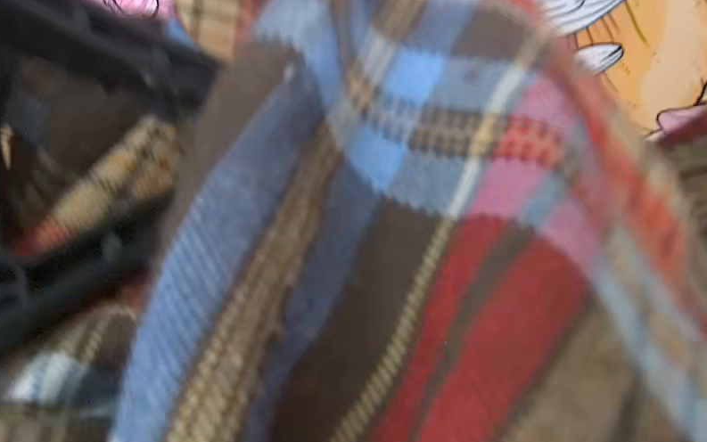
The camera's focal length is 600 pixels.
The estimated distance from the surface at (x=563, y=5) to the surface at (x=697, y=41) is 3.5 inches.
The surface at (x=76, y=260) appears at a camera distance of 3.0 inches.
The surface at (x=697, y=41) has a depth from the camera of 18.5 inches.
